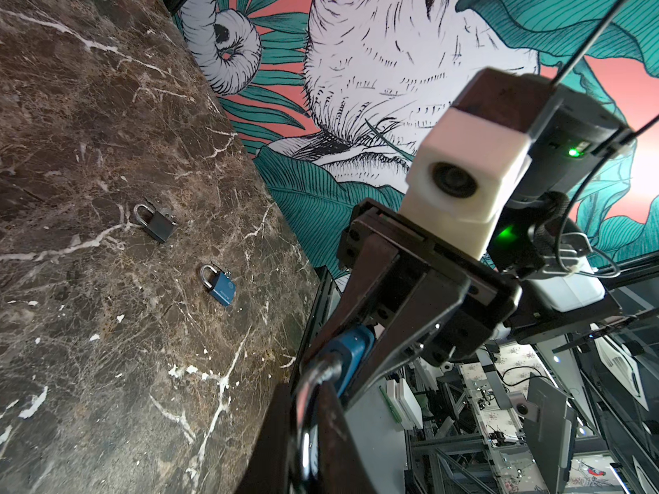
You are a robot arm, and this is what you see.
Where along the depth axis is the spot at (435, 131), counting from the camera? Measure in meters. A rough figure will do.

Approx. 0.11 m

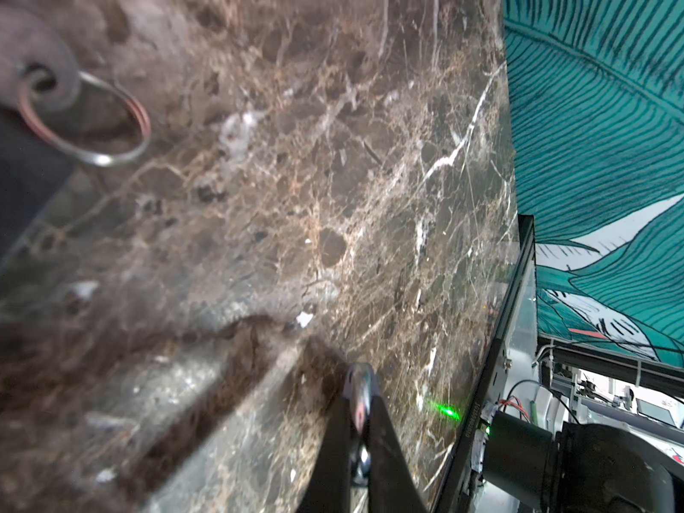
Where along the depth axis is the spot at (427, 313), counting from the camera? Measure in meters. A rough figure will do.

Approx. 0.20 m

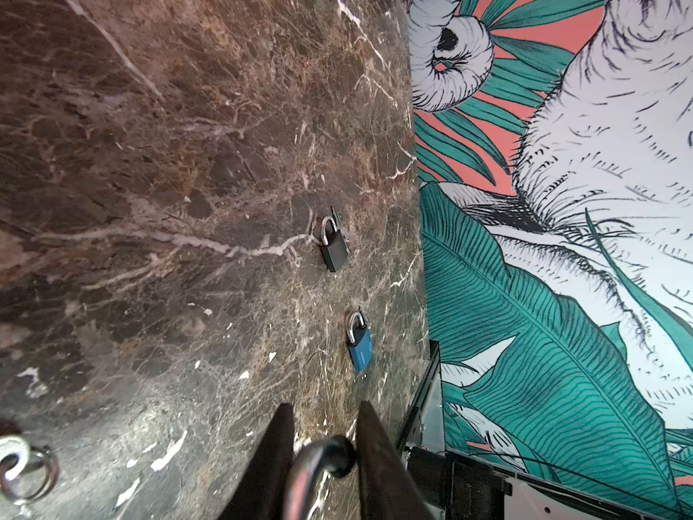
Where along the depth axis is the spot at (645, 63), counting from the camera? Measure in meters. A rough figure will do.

Approx. 0.48 m

